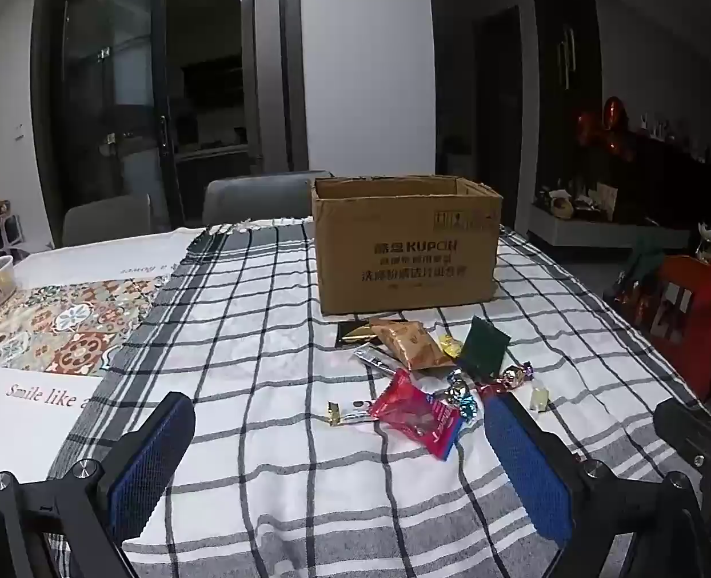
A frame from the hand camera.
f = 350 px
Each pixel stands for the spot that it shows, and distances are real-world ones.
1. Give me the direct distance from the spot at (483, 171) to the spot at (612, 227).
About 1.60 meters
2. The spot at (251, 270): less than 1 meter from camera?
Yep
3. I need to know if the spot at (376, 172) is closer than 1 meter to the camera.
Nope
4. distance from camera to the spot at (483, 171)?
About 3.43 meters
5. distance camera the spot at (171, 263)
About 0.64 meters
